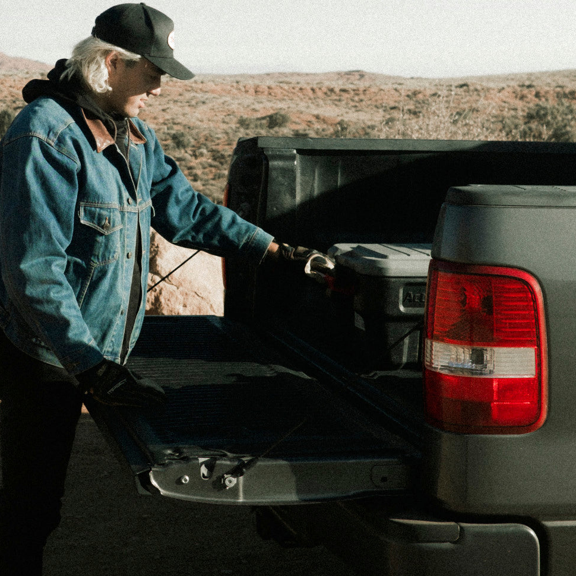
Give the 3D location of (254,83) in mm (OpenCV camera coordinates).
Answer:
(-2392, -14578, 64960)

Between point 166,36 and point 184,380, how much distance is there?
45.4 inches

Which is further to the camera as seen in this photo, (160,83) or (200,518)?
(200,518)

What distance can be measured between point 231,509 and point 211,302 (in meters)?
3.74

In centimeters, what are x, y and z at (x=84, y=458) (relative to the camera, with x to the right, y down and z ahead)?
(-114, 95, 509)

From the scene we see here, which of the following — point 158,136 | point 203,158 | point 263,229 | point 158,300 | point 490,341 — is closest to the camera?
point 490,341

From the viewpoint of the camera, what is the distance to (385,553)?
218cm

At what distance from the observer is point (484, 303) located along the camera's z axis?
2.12 metres

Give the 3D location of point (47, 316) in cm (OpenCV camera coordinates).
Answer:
(-66, 8, 250)

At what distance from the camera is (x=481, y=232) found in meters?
2.10

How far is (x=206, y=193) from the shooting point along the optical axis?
68.2 ft

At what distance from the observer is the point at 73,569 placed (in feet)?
12.1

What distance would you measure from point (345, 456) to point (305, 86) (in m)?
56.9

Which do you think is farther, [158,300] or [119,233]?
[158,300]

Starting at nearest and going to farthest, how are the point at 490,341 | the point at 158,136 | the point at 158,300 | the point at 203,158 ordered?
the point at 490,341 < the point at 158,300 < the point at 203,158 < the point at 158,136

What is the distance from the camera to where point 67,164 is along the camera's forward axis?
8.39ft

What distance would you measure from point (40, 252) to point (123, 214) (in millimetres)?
342

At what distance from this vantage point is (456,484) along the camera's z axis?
215 centimetres

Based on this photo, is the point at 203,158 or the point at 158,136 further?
the point at 158,136

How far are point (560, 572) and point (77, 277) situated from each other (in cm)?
153

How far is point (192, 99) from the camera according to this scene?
166 ft

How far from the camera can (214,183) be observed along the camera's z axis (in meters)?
22.7

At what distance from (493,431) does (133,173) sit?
1.42 meters
